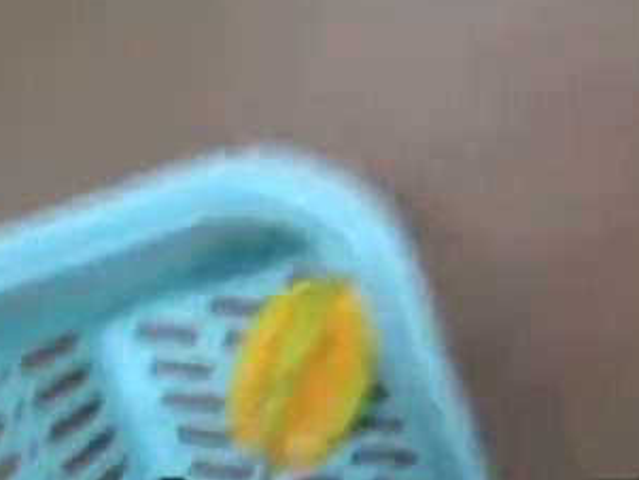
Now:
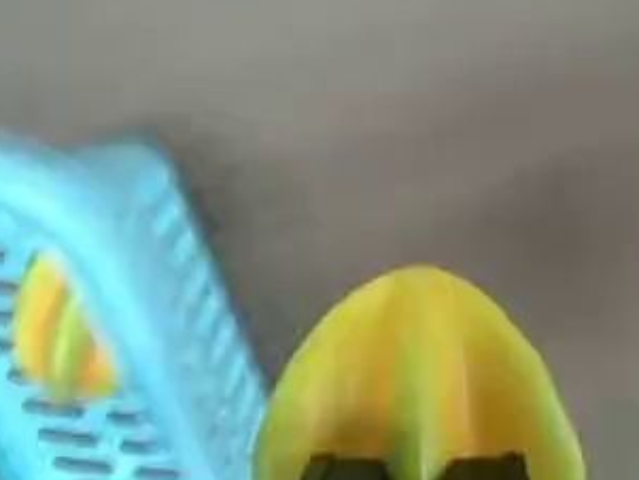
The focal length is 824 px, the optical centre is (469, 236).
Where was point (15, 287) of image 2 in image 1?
[205, 370]
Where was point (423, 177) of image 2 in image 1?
[622, 240]
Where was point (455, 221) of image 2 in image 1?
out of view
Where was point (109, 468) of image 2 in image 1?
out of view
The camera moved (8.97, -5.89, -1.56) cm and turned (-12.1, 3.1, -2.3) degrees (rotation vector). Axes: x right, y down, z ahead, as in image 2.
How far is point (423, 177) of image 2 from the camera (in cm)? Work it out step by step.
Same point in image 1: (622, 240)
Lens distortion: small
Without the rotation = (622, 240) rotated by (12.1, -3.1, 2.3) degrees = (582, 70)
Shift in x = 582 - 423 = 159 px
Pixels from centre = 582 - 469 = 113 px
Depth = (focal length * move right - pixels from centre * move ahead) / shift = (824 * 8.97 - 113 * (-1.56)) / 159 = (7391.28 - (-176.28)) / 159 = 7567.56 / 159 = 47.6 cm
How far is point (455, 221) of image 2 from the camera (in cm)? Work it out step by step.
Same point in image 1: out of view, so can't triangulate
Estimated depth: about 48.5 cm
